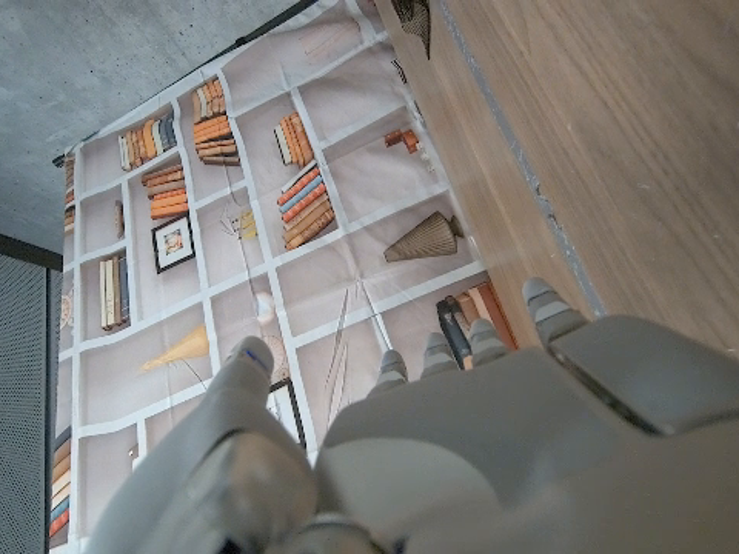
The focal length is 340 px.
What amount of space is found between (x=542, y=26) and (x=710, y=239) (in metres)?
0.15

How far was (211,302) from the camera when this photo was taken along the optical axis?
0.64 meters

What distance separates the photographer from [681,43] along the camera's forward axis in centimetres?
14.3

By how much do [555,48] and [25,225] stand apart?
178.7 centimetres

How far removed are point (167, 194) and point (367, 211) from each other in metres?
0.47

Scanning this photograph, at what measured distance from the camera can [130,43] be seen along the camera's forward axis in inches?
35.00

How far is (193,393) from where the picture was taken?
583 mm

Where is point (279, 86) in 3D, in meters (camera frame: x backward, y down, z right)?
(-0.772, -0.391, -0.203)

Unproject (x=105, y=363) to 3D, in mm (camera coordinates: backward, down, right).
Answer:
(-648, 157, -515)

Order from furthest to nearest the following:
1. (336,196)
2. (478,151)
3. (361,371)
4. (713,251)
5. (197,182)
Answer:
(197,182)
(336,196)
(361,371)
(478,151)
(713,251)

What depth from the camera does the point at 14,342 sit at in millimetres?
1189

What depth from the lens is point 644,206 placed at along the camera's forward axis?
189 millimetres

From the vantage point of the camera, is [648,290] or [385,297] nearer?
[648,290]

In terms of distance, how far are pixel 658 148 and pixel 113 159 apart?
41.30 inches

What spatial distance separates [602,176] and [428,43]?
1.122 ft

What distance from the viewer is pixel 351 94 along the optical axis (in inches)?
28.08

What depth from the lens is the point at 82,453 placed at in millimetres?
598

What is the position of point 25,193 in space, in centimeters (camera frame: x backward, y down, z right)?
(-116.5, -26.8, -120.1)

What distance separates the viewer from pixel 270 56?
0.81 metres

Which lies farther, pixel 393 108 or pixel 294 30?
pixel 294 30

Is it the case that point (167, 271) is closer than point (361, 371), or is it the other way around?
point (361, 371)

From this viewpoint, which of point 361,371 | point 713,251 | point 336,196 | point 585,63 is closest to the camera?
point 713,251

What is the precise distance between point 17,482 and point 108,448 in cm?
87.3
